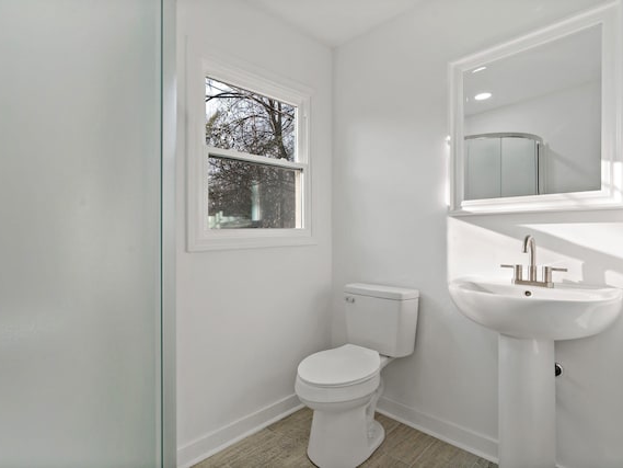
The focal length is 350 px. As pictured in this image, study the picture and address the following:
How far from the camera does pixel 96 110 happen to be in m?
0.63

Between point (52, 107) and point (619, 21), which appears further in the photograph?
point (619, 21)

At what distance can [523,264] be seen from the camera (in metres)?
1.56

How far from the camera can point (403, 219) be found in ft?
6.48

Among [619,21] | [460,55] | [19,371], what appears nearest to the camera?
[19,371]

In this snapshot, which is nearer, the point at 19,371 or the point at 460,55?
the point at 19,371

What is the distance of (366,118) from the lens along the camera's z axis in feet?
7.05

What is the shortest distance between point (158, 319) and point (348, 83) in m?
1.97

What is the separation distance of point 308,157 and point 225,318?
1096mm

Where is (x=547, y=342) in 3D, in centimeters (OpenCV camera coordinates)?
(89, 41, 134)

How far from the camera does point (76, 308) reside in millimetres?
603

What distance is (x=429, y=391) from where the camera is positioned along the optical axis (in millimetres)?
1883

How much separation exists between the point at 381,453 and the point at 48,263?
66.5 inches

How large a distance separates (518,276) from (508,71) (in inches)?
37.3

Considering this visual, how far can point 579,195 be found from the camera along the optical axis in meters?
1.43

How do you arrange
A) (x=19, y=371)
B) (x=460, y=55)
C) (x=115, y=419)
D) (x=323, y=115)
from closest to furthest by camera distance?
(x=19, y=371) → (x=115, y=419) → (x=460, y=55) → (x=323, y=115)

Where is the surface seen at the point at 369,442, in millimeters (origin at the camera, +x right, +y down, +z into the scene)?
(280, 1010, 1689)

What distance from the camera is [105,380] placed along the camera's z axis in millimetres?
649

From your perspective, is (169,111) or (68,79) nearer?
(68,79)

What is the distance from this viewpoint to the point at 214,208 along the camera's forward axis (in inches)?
69.6

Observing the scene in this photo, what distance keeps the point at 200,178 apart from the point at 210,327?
739mm

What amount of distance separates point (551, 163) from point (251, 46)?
1.58 m

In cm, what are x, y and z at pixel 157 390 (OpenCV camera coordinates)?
(-34, 35, 76)
